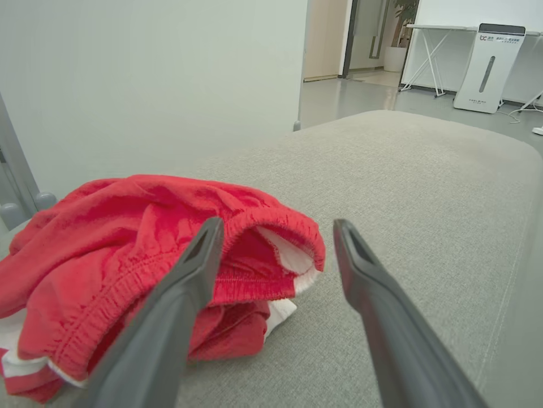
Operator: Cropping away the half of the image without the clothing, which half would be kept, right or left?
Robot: Left
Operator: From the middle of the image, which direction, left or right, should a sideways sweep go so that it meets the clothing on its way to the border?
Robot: Left
